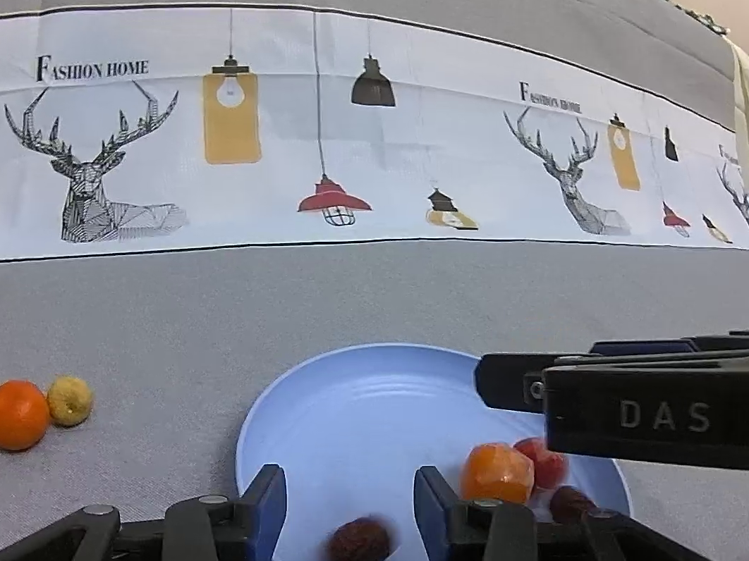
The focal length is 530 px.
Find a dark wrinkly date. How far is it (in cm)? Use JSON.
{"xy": [358, 545], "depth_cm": 20.7}
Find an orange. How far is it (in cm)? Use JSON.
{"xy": [17, 415], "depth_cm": 22.0}
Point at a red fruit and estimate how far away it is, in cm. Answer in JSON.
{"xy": [550, 466], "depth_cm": 25.1}
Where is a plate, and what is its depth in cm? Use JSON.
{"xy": [350, 425], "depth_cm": 28.5}
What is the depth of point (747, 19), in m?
0.924
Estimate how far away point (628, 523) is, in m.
0.087
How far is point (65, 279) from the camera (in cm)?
36.7
